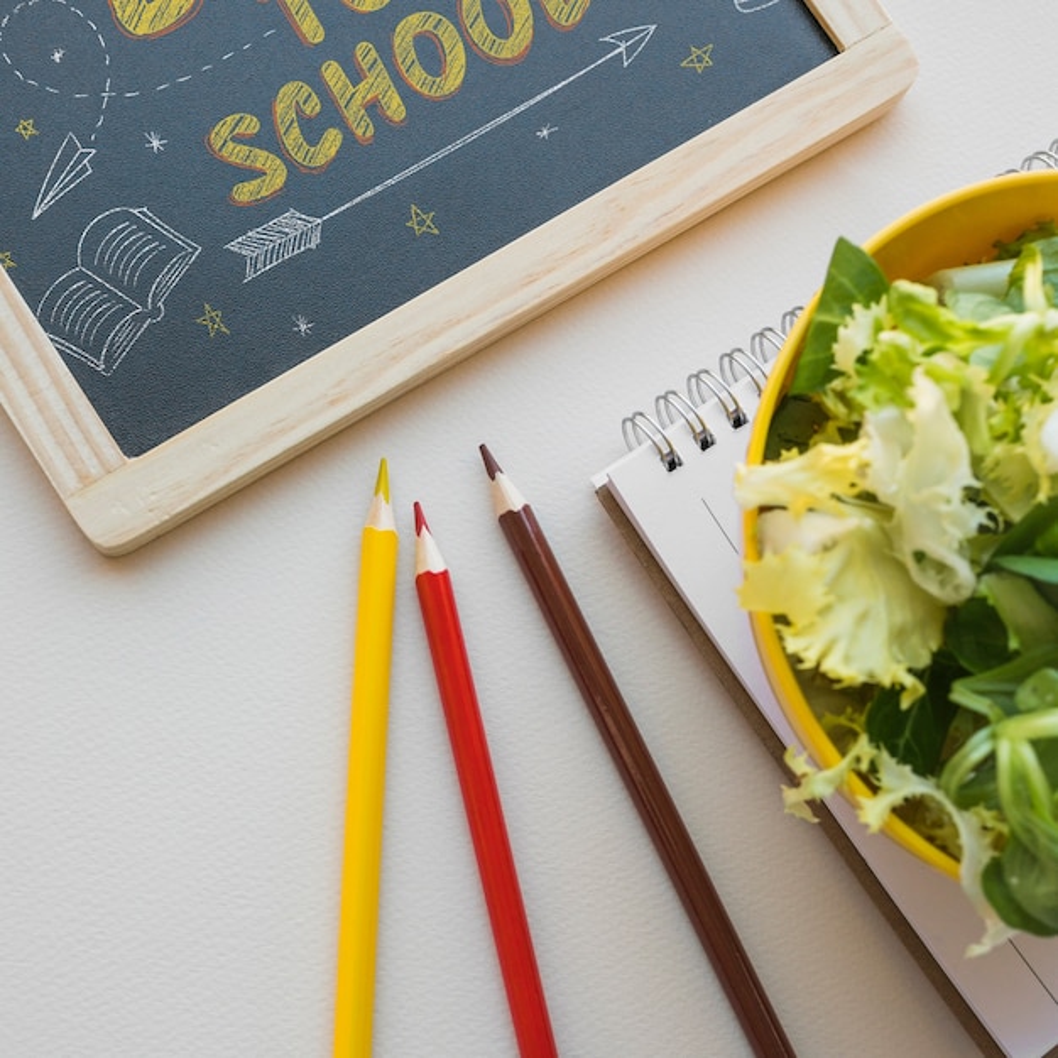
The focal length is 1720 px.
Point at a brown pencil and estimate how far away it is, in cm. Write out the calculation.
Location: (634, 769)
Opposite edges: (482, 445), (776, 1053)
Span in the image = √((776 - 482)² + (1053 - 445)²) = 675 px
True span ≈ 13.1 cm
Depth = focal length × true span / span in the image = 1720 × 13.1 / 675 = 33.4 cm
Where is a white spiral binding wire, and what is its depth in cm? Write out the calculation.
Location: (708, 392)
Opposite edges: (631, 450), (1057, 156)
Span in the image = √((1057 - 631)² + (450 - 156)²) = 518 px
True span ≈ 10.4 cm
Depth = focal length × true span / span in the image = 1720 × 10.4 / 518 = 34.5 cm
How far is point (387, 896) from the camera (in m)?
0.334
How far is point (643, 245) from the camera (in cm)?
34.5
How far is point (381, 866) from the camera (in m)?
0.334
